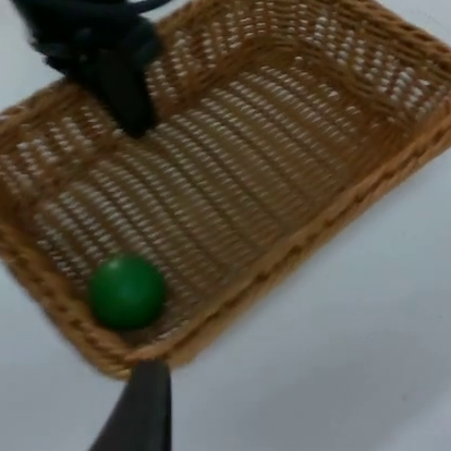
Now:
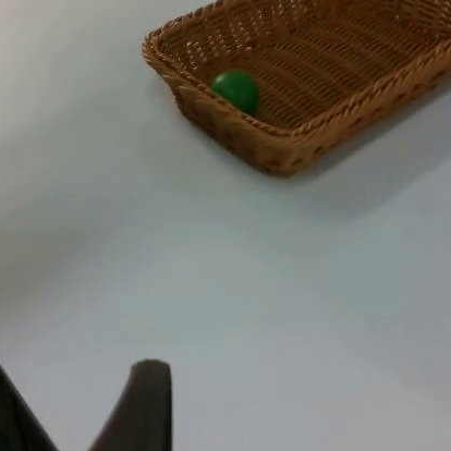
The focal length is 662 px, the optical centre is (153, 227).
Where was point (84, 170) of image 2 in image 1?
[48, 354]
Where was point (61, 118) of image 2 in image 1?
hidden
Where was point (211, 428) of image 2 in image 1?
out of view
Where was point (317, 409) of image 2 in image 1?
out of view
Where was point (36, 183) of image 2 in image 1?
out of view
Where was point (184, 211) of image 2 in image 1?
hidden
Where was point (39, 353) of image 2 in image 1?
out of view
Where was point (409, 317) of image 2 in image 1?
out of view
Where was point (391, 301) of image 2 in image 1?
out of view
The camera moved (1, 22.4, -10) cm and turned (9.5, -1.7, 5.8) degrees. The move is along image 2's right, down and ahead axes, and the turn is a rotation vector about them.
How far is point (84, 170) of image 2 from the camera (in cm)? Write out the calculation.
Same point in image 1: (48, 354)
Lens distortion: small
Without the rotation = (48, 354) rotated by (-9.5, 1.7, -5.8) degrees = (83, 481)
Shift in y = 481 - 170 = 311 px
Pixels from centre = 481 - 227 = 254 px
Depth = (focal length × move down - pixels from centre × move ahead) / shift = (662 × 22.4 - 254 × (-10)) / 311 = (14828.8 - (-2540)) / 311 = 17368.8 / 311 = 55.8 cm
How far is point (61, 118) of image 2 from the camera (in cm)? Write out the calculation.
Same point in image 1: hidden, so can't triangulate
Depth by eye ≈ 60.7 cm
